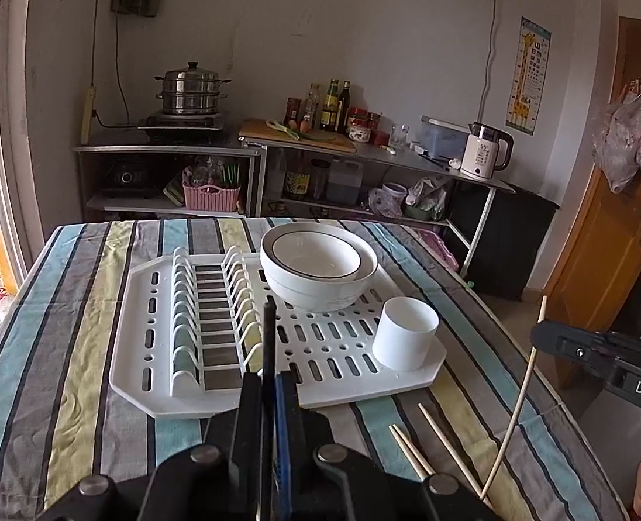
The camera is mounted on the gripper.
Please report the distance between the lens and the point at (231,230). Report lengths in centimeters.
63.6cm
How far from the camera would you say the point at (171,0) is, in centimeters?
124.8cm
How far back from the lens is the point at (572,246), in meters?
1.851m
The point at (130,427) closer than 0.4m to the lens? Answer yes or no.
yes
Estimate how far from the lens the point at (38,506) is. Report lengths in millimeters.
173mm
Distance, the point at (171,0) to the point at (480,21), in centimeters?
152.9cm
